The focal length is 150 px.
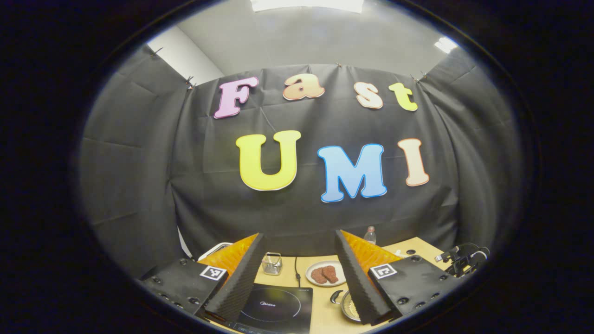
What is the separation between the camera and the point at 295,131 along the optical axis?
75.5 centimetres

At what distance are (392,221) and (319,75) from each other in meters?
1.150

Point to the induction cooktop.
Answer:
[278,304]

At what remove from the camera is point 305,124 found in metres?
0.772

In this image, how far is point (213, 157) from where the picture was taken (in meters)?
0.764

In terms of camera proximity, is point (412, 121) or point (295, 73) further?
point (295, 73)

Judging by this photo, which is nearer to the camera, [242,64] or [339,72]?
[339,72]

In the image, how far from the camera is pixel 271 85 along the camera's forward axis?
0.818m

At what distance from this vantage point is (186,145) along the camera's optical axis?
76.9cm

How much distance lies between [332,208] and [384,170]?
1.218ft

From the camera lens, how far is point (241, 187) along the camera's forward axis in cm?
74.4

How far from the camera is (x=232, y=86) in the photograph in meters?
0.832

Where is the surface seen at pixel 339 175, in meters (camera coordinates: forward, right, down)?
(0.725, 0.213, 0.036)

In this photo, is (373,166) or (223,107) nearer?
(373,166)

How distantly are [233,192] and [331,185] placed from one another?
1.698ft

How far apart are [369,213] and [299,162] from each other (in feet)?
1.610

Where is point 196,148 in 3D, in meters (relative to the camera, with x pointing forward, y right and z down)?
(0.775, -0.630, -0.147)

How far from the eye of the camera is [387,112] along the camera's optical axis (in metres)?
0.745
